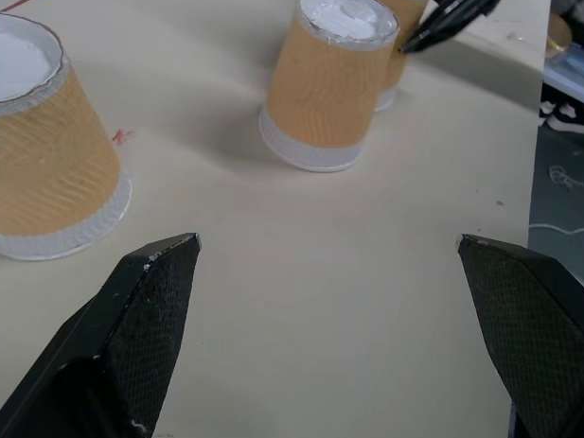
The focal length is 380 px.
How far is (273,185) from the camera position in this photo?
0.23m

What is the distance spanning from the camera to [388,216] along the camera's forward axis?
235 mm

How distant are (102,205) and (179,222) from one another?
0.128 ft

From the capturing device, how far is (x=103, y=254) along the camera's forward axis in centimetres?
18.8

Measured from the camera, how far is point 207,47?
28.7 cm

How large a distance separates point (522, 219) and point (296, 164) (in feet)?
0.53

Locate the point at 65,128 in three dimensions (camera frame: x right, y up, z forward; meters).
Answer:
(-0.089, 0.036, 0.146)

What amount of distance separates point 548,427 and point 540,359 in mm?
12

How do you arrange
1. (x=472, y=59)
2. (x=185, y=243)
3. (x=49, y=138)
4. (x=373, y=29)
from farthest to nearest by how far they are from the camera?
1. (x=472, y=59)
2. (x=373, y=29)
3. (x=49, y=138)
4. (x=185, y=243)

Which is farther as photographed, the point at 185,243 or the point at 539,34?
the point at 539,34

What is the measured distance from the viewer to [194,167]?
225 millimetres

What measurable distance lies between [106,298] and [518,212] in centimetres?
27.3

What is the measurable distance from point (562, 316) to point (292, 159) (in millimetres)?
187

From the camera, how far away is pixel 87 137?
6.25 inches

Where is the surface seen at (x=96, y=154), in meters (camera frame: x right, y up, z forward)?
(-0.088, 0.029, 0.167)

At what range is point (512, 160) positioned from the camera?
0.944ft

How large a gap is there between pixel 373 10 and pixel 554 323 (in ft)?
0.62

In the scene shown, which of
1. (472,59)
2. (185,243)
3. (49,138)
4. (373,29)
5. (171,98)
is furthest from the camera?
(472,59)

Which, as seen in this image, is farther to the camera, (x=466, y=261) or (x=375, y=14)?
(x=375, y=14)

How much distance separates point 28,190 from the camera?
5.96 inches

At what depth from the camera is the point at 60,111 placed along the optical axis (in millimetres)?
140

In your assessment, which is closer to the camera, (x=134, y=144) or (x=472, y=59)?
(x=134, y=144)

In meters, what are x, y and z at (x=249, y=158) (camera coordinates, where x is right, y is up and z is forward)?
(-0.027, 0.039, 0.238)
